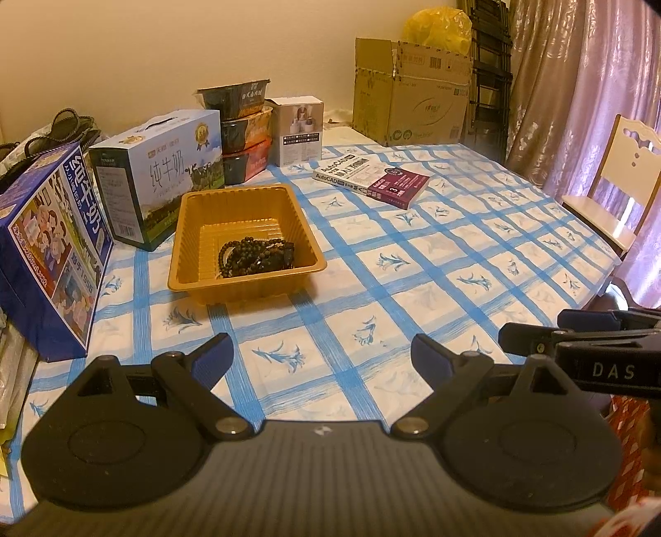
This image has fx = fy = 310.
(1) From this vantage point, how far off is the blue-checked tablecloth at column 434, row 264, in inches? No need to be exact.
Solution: I'd say 21 in.
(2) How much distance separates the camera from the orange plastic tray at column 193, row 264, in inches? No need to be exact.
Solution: About 18 in.
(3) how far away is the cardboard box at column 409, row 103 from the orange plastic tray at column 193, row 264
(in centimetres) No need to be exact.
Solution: Around 93 cm, point to point.
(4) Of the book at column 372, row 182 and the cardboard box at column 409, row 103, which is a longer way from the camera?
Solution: The cardboard box is the more distant one.
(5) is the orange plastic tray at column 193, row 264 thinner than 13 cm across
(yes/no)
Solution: no
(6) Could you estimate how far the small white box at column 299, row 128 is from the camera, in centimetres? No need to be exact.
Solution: 79 cm or so.
